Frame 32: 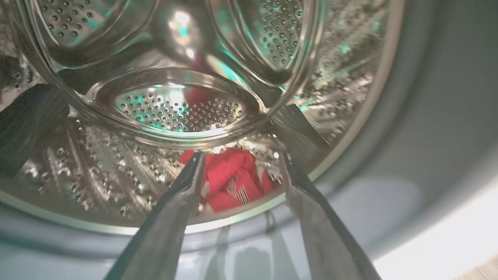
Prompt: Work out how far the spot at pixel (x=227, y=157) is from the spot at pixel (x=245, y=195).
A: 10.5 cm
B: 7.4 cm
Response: B

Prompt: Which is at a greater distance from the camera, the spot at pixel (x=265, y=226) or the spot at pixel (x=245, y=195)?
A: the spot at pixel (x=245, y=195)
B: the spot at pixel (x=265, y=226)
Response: A

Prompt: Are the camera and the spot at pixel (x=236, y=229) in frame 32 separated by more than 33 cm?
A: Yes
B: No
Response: B

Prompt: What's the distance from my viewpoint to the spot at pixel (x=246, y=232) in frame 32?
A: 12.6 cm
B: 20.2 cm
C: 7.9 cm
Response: B

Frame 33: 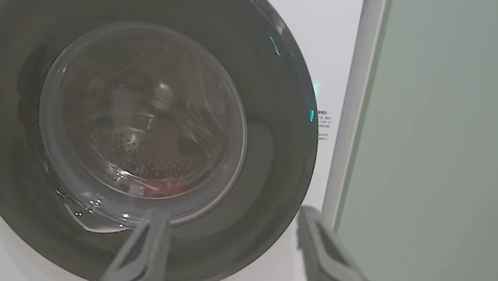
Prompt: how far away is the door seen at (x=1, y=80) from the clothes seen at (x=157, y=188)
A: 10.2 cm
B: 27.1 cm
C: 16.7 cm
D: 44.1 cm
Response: B

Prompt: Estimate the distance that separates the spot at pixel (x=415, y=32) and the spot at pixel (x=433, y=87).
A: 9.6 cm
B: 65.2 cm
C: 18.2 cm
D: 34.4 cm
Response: A

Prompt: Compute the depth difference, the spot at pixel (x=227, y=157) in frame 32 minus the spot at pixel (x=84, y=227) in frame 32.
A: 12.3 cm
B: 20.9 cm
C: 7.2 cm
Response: A

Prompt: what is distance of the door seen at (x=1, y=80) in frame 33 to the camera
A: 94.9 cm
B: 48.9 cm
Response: B

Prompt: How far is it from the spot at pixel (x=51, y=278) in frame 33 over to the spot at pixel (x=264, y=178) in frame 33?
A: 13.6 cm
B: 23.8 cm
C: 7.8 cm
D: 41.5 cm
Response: D

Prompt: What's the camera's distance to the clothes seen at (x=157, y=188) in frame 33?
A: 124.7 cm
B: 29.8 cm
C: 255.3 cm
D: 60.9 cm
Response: D

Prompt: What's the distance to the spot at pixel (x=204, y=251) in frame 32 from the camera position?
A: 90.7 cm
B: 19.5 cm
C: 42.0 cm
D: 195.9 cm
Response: B

